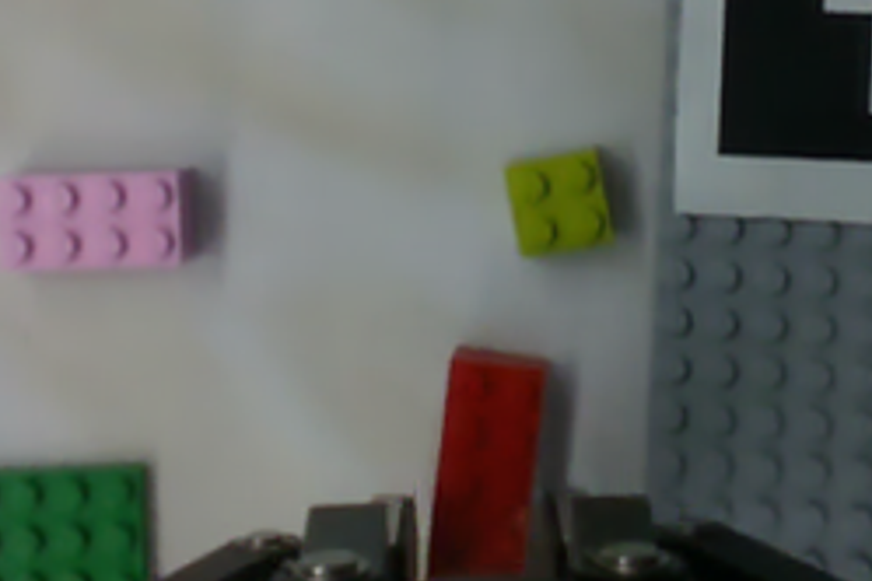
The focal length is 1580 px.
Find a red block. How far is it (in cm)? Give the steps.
Location: (492, 411)
Edges: (438, 460), (532, 472)
Apparent size = sqrt((532 - 438)^2 + (472 - 460)^2) = 95 px
Real size ≈ 1.6 cm
Depth = focal length * real size / apparent size = 1580 * 1.6 / 95 = 26.6 cm
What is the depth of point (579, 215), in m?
0.261
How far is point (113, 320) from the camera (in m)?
0.277
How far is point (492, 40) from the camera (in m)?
0.271
